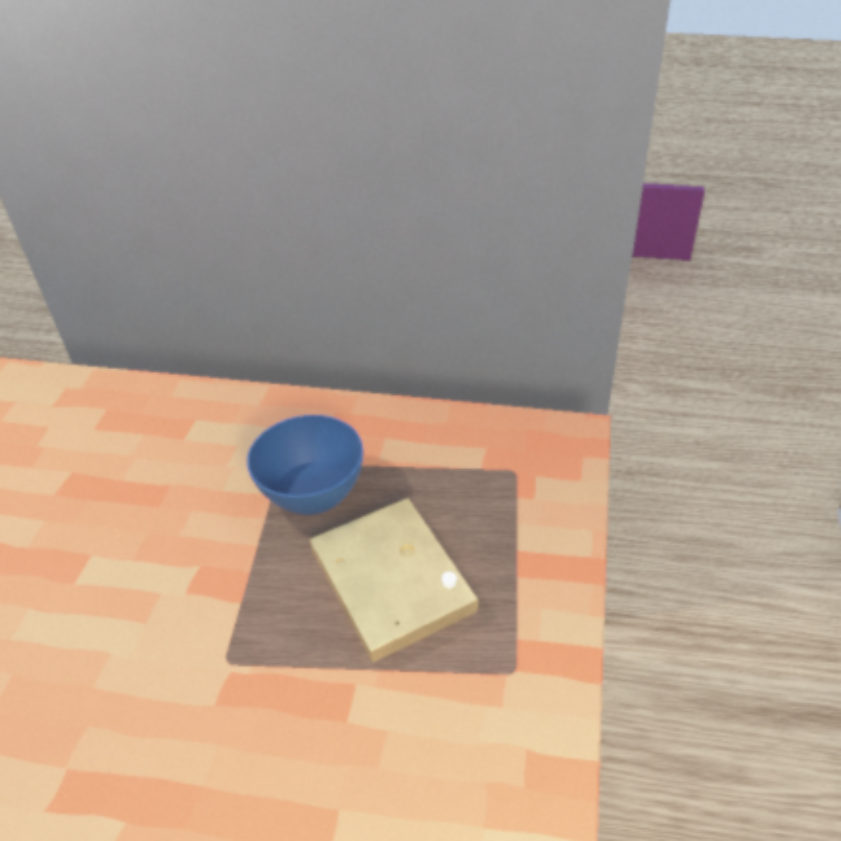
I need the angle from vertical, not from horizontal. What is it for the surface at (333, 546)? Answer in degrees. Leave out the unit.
90
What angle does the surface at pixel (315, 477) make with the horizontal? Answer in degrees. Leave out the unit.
0
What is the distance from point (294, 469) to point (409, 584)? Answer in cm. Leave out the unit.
24.9
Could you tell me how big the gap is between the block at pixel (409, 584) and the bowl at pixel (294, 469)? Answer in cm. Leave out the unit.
3.1
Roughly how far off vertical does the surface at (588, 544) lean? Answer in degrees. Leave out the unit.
90
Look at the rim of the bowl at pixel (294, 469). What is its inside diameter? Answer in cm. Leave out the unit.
13.3
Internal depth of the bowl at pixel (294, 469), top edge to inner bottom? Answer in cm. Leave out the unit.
5.9
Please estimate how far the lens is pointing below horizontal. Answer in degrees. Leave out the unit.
43
